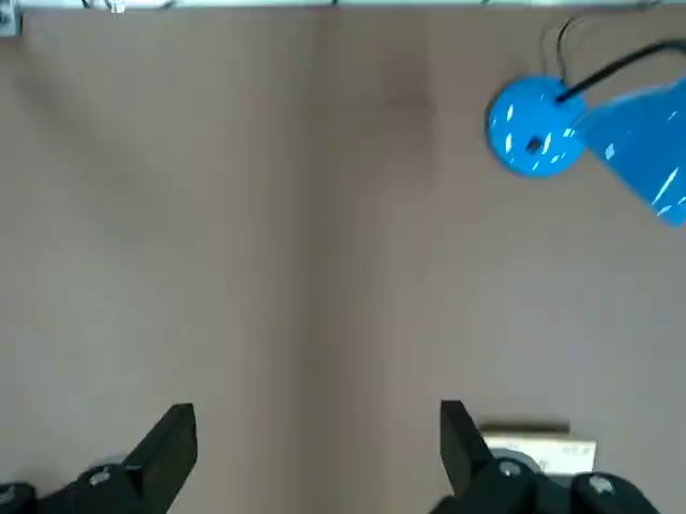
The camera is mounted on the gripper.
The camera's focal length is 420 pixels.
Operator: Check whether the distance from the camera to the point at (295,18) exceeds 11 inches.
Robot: Yes
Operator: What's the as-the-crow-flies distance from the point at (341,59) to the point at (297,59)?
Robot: 2.5 inches
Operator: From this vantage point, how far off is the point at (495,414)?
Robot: 23.7 inches
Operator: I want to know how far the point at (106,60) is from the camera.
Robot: 23.2 inches
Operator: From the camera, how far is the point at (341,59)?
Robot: 23.0 inches
